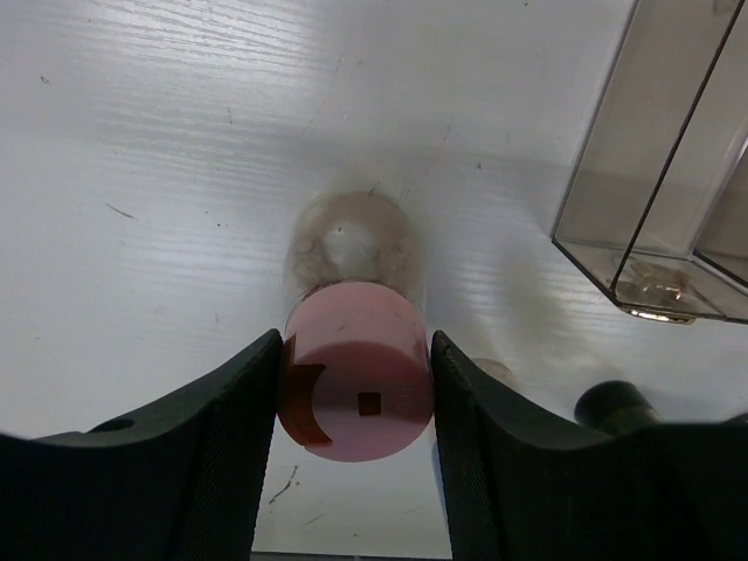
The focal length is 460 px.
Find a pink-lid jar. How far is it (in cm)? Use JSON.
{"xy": [357, 386], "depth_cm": 12.7}
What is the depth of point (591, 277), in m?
0.190
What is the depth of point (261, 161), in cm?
20.3
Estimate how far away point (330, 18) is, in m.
0.180
